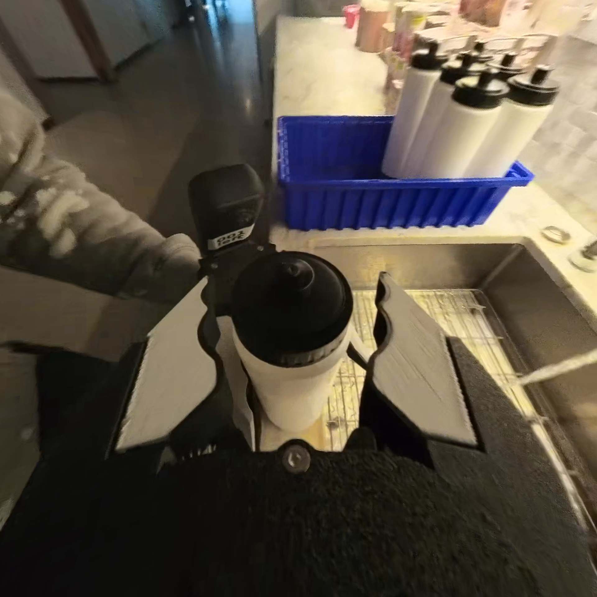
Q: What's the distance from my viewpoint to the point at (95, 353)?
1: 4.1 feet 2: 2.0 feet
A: 1
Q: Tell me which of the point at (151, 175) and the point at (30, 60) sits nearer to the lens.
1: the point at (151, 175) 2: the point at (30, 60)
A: 1
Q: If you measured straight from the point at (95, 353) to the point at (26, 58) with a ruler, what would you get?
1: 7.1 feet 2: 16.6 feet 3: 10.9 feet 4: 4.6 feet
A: 2
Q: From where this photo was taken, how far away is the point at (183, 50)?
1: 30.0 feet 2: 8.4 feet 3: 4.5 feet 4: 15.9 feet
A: 4
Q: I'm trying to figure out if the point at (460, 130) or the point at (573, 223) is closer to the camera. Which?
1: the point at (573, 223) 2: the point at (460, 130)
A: 2
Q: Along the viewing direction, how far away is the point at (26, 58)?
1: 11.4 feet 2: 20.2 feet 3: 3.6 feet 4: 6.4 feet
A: 1
